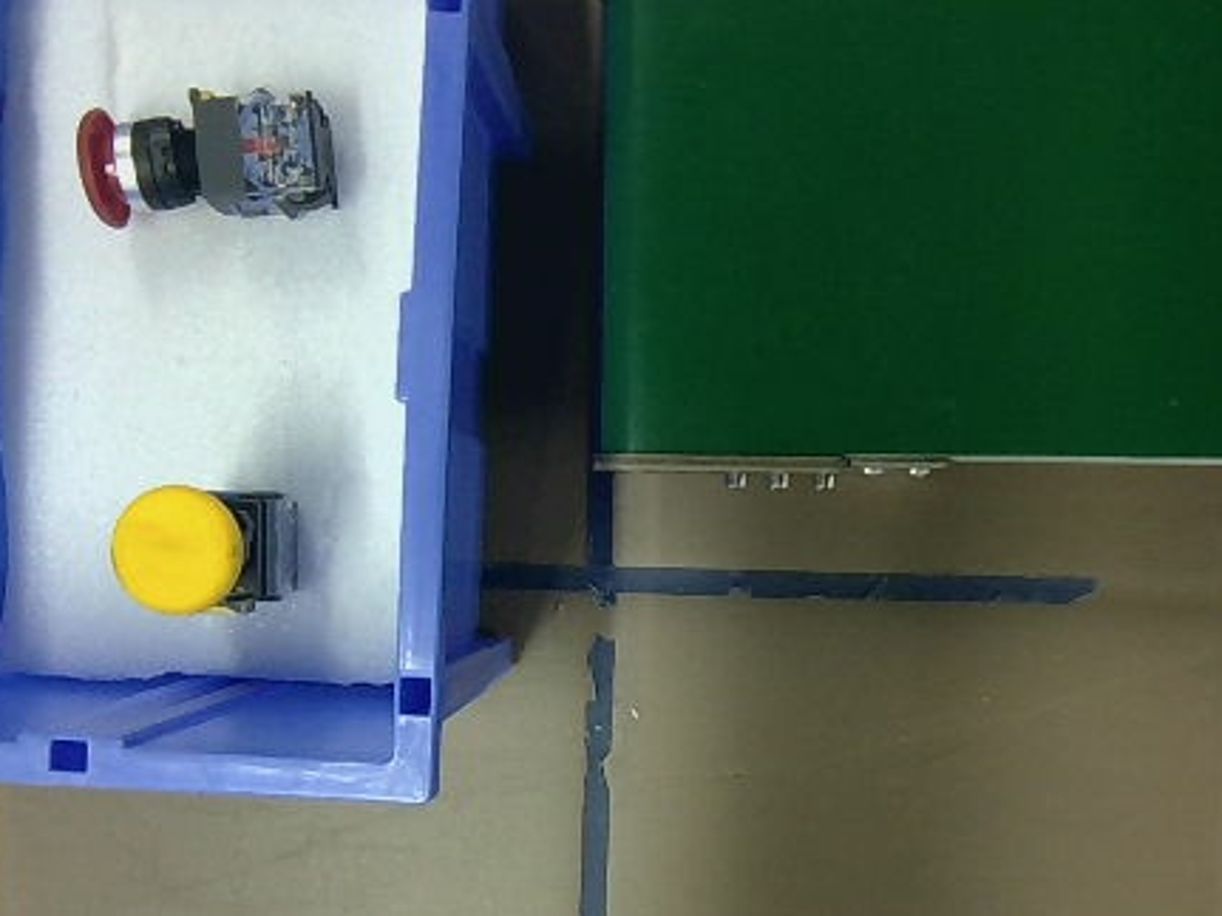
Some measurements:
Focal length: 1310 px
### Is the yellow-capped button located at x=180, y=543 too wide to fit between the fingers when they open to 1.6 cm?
yes

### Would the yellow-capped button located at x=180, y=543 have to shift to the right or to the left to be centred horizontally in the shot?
right

